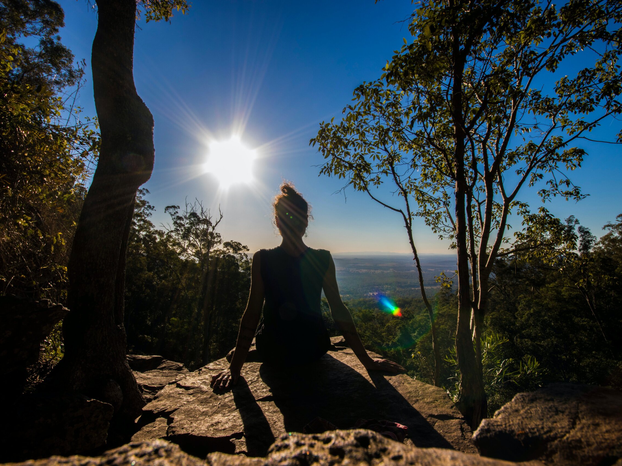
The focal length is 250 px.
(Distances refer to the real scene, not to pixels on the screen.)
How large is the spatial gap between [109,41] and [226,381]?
436 cm

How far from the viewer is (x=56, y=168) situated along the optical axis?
398 centimetres

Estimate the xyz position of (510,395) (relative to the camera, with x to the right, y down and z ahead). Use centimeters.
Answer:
(880, 725, 1144)

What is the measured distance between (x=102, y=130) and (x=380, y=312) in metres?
52.4

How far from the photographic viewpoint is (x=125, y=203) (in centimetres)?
302

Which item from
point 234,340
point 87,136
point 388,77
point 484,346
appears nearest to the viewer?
point 388,77

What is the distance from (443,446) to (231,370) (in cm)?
158

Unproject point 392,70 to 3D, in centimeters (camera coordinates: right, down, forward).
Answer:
(94, -191, 297)

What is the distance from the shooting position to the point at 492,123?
342 cm

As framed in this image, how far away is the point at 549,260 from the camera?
18.9 ft

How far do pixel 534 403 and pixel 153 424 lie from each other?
2.23 m

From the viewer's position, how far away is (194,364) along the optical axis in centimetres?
1708

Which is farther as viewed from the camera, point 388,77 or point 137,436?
point 388,77

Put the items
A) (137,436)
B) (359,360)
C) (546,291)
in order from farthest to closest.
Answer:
(546,291) → (359,360) → (137,436)

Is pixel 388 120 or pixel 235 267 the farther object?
pixel 235 267

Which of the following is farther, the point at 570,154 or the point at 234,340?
the point at 234,340

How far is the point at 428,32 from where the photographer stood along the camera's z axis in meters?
2.48

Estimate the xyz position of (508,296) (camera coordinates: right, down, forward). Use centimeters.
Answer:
(2309, 751, 3022)

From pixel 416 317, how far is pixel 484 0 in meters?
38.4

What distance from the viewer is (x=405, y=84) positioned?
3.15 metres

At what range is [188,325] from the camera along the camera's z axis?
1992 cm

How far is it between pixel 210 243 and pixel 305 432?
18.8m

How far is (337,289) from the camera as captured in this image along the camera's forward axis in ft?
7.65
